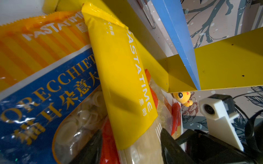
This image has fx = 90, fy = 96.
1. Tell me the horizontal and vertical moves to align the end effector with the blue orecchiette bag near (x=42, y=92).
left 3.3 in, then up 1.5 in
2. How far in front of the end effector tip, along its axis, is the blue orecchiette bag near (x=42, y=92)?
about 0.5 in
